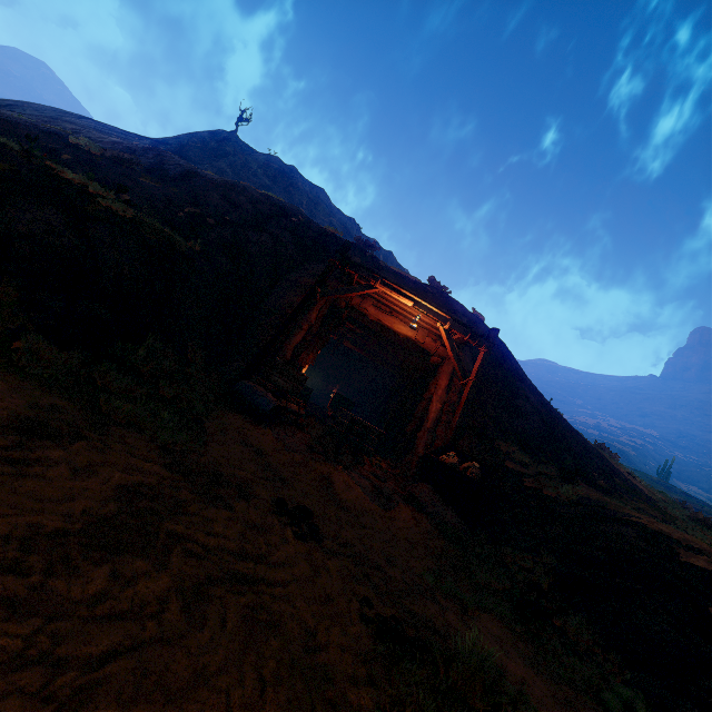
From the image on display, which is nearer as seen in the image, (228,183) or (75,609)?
(75,609)

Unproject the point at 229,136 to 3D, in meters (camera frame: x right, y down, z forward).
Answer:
(-13.51, -23.51, 38.09)

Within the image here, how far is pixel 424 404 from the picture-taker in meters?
11.9

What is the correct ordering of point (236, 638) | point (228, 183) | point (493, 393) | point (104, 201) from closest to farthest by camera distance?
point (236, 638) → point (104, 201) → point (493, 393) → point (228, 183)

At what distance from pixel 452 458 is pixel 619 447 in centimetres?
8241

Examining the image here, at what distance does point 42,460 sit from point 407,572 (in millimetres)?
3828

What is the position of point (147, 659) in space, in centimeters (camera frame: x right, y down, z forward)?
(-89, 129, 152)

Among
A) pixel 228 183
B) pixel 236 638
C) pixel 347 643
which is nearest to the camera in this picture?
pixel 236 638

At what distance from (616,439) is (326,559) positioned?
97.4 metres

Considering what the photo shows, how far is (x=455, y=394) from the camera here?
11.4m

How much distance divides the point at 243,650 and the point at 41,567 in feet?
3.44

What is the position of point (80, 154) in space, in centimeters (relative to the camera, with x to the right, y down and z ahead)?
(-887, -650, 1147)

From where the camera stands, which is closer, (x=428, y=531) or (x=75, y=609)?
(x=75, y=609)

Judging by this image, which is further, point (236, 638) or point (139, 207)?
point (139, 207)

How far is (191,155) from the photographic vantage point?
34.5 m

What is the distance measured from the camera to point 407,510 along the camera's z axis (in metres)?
7.06

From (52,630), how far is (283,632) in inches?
47.5

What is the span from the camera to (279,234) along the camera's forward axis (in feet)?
43.5

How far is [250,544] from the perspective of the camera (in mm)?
2920

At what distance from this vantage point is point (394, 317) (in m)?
11.9

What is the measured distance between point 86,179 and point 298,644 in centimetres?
889

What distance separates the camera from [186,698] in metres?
1.47

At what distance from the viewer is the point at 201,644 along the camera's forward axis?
1719 mm
